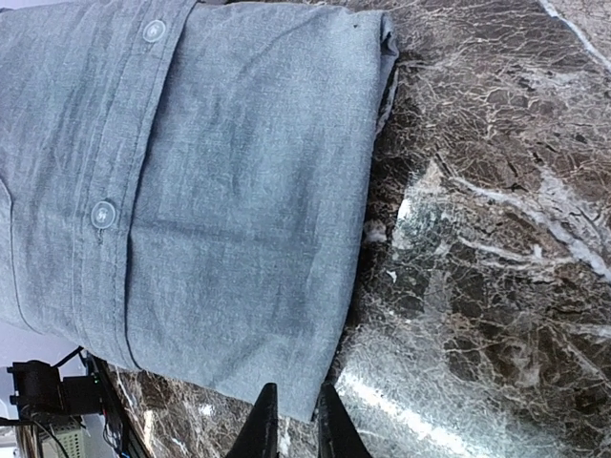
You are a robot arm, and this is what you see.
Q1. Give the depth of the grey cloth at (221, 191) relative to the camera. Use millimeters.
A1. Depth: 133 mm.

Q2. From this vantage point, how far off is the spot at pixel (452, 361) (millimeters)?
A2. Depth: 115 mm.

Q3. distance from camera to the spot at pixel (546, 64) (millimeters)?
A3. About 96 mm.

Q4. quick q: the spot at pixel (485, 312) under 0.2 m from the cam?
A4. yes

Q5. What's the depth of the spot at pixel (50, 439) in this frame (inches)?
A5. It's roughly 19.6 in from the lens.

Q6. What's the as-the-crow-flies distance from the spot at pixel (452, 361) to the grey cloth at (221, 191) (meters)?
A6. They're about 0.119 m apart.

